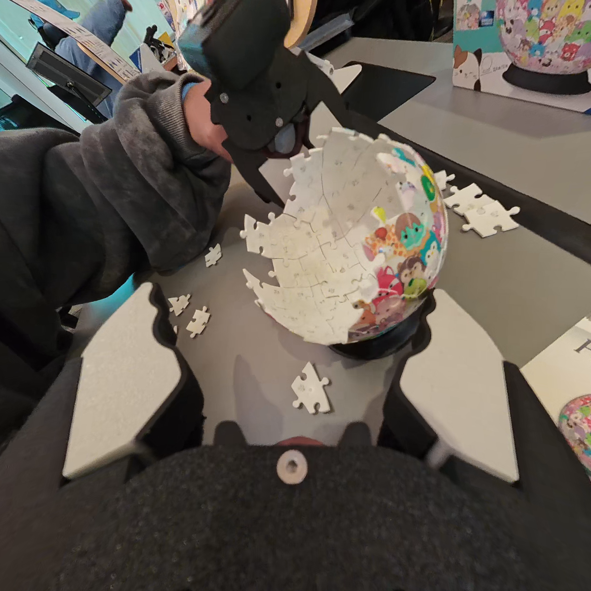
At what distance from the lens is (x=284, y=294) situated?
18.2 centimetres

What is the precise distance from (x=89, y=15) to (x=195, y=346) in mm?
2292

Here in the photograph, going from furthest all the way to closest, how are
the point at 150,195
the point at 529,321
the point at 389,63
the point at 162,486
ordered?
the point at 389,63, the point at 150,195, the point at 529,321, the point at 162,486

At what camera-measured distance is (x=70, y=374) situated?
0.071 m

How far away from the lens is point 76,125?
374.5cm

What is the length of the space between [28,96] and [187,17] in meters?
5.288

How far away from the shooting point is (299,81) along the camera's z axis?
183 mm

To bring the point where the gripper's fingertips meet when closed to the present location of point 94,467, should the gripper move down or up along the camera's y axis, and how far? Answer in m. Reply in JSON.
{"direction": "down", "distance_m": 0.046}

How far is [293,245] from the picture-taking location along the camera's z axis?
0.198m

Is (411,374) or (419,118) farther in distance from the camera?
(419,118)

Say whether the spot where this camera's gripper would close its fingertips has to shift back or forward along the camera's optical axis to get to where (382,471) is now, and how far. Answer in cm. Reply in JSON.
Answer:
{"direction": "back", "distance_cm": 9.4}

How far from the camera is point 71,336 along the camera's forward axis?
405 millimetres

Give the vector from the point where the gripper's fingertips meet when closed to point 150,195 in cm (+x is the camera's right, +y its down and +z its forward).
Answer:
(-16.8, -10.5, 14.5)

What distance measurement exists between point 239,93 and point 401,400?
0.222 meters

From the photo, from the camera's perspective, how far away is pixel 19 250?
266mm

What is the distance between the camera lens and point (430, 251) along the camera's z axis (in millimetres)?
112

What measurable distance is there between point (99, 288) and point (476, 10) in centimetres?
52.7

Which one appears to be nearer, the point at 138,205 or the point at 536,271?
the point at 536,271

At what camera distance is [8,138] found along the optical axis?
261 mm

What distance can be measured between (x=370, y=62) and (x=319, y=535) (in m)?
0.626

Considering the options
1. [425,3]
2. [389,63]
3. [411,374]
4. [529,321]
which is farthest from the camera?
[425,3]

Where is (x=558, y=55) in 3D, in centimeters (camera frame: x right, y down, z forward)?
(21.5, -19.6, 20.3)

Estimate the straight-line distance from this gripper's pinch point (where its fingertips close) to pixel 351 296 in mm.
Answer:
49

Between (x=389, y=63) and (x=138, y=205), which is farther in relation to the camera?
(x=389, y=63)

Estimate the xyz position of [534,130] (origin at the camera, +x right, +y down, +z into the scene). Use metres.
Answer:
(0.215, -0.149, 0.223)

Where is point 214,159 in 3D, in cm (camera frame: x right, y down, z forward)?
(-9.6, -16.0, 29.2)

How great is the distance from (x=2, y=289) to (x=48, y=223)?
84 mm
